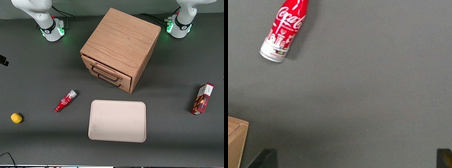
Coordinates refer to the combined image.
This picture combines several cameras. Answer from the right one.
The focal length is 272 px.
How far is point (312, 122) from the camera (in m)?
0.665
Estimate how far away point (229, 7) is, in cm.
59.0
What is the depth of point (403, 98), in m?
0.658
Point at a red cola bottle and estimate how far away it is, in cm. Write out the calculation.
Position in the image: (287, 22)
Endpoints: (278, 12), (301, 25)
Apparent size = √((301 - 278)² + (25 - 12)²) = 26 px
Actual size ≈ 5.5 cm
Depth = focal length · actual size / apparent size = 272 · 5.5 / 26 = 57.5 cm
